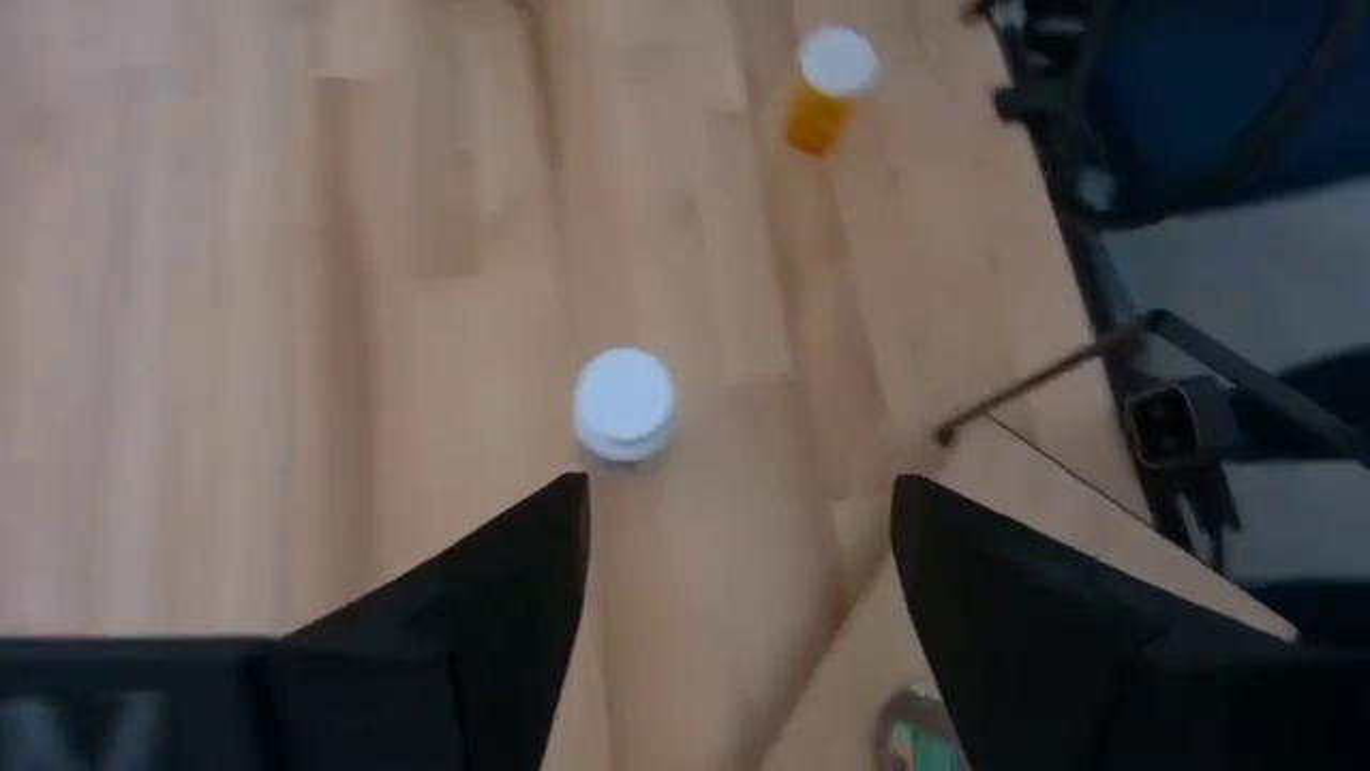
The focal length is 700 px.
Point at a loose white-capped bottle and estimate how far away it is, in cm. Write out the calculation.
Location: (621, 403)
Edge pixels: (623, 348), (623, 465)
Apparent size = 465 - 348 = 117 px
Physical size ≈ 5.7 cm
Distance from the camera = focal length * physical size / apparent size = 700 * 5.7 / 117 = 34.1 cm
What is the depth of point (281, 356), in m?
0.40
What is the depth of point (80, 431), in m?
0.38
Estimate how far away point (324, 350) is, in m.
0.40
